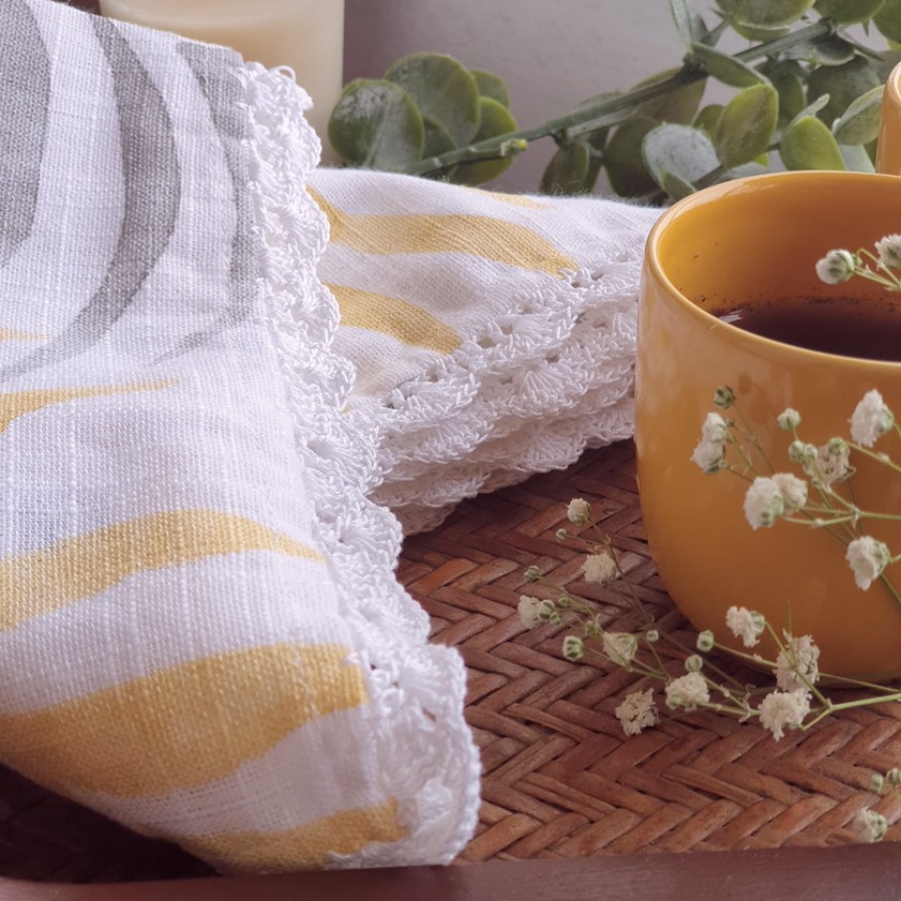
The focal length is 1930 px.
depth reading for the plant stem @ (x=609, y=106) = 0.510 m
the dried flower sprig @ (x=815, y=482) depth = 0.328 m
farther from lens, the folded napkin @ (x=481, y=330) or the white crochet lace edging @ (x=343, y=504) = the folded napkin
